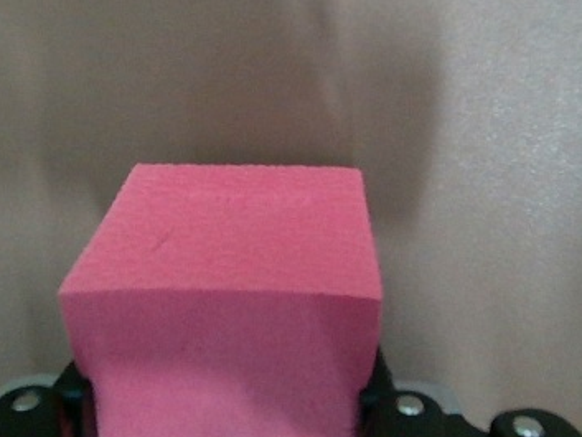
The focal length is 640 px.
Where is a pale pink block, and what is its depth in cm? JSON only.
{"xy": [220, 299], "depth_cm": 11.8}
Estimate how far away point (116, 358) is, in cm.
12.2
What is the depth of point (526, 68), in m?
0.158
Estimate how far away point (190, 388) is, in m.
0.125
